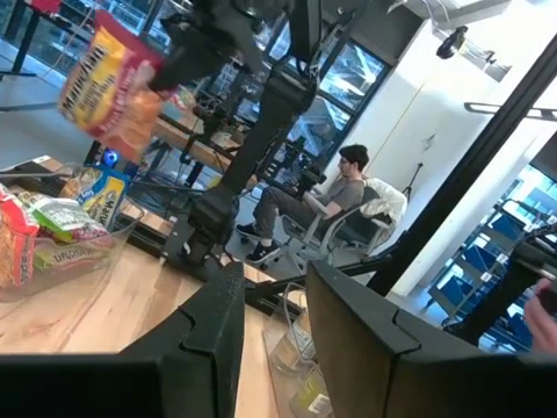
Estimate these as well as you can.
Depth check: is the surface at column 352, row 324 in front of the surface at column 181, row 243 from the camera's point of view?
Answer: Yes.
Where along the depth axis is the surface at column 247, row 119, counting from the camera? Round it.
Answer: 209 centimetres.
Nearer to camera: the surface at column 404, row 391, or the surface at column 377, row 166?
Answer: The surface at column 404, row 391.
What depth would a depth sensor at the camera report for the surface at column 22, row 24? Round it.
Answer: 384 centimetres.
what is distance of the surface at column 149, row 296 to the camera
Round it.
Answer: 61 centimetres.
